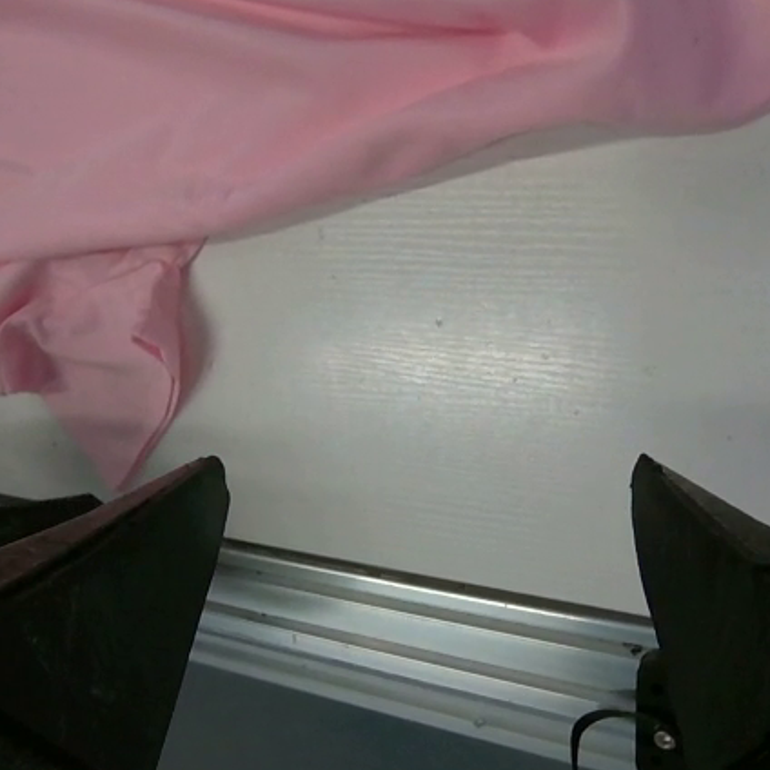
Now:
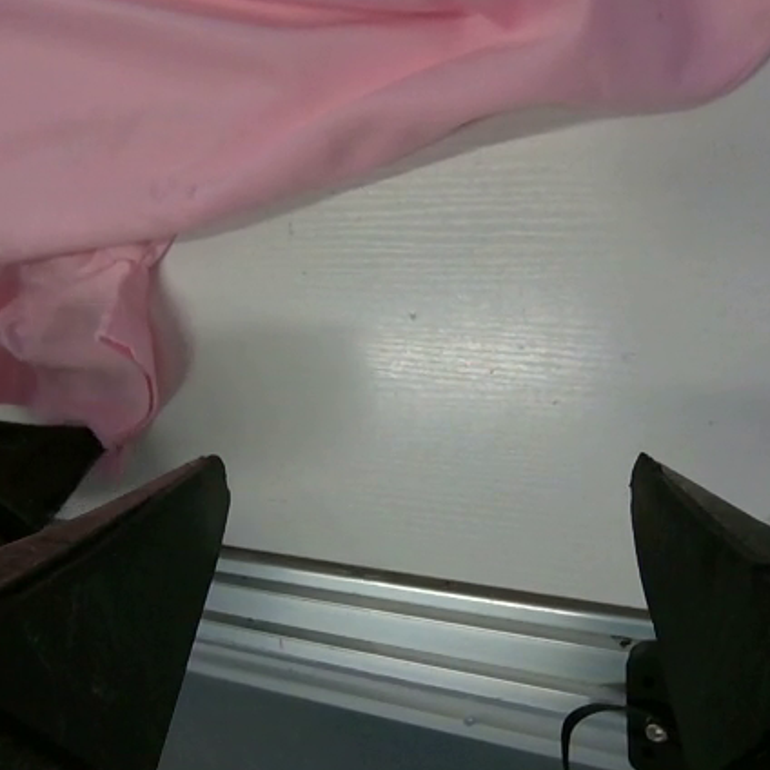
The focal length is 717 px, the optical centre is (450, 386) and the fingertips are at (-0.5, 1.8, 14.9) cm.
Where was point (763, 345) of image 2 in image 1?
out of view
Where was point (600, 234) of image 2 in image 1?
[628, 249]
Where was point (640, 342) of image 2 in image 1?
[662, 355]
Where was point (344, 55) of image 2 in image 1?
[381, 67]
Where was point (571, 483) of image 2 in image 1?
[588, 492]
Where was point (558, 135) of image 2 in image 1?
[591, 152]
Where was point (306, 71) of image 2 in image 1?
[342, 81]
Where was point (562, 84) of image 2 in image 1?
[597, 104]
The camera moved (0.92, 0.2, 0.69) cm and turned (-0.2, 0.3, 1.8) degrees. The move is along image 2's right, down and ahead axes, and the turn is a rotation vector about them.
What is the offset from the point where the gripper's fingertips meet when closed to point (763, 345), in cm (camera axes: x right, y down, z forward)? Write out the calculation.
In image 1: out of view, so can't triangulate
Depth ≈ 27.5 cm
Right of the camera = (x - centre x) × depth / focal length = (763 - 450) × 27.5 / 717 = 12.0 cm
Down from the camera = (y - centre y) × depth / focal length = (345 - 386) × 27.5 / 717 = -1.6 cm
From the fingertips = (right, down, depth) - fingertips = (12.0, -1.6, 27.5) - (-0.5, 1.8, 14.9) = (12.5, -3.4, 12.6) cm
Between the fingers? no
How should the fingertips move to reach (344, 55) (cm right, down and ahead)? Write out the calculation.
In image 1: (381, 67)
Lens distortion: small
Corrected for the turn = (381, 67) rotated by (0.2, -0.3, -1.8) degrees = (367, 66)
Disparity in x = 367 - 344 = 23 px
Pixels from centre = 367 - 450 = -83 px
Depth = (focal length × move right - pixels from centre × move ahead) / disparity = (717 × 0.92 - (-83) × 0.69) / 23 = (659.64 - (-57.27)) / 23 = 716.91 / 23 = 31.2 cm
Right of the camera ≈ -4.7 cm
Down from the camera ≈ -14.6 cm
From the fingertips = (right, down, depth) - fingertips = (-4.7, -14.6, 31.2) - (-0.5, 1.8, 14.9) = (-4.2, -16.4, 16.3) cm
Between the fingers? no
